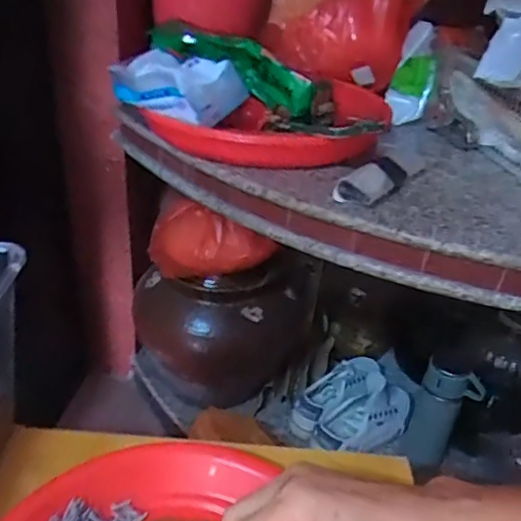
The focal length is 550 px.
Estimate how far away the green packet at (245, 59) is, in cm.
75.5
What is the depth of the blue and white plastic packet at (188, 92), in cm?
64.5
